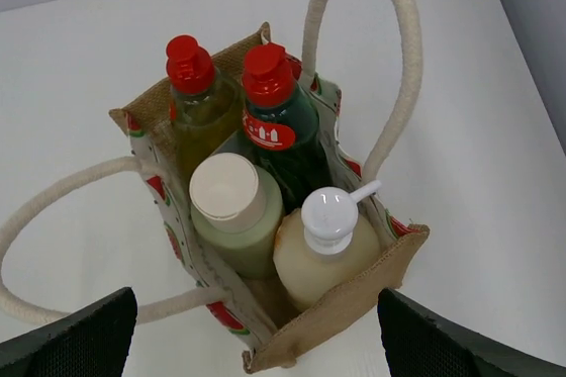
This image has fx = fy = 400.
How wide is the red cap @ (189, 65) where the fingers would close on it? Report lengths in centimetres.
Roughly 2.8 centimetres
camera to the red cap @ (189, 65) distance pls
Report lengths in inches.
Roughly 9.5 inches
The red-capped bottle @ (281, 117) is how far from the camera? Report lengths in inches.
Roughly 9.7 inches
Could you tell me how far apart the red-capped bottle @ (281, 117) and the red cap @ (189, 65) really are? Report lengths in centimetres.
Roughly 6.4 centimetres
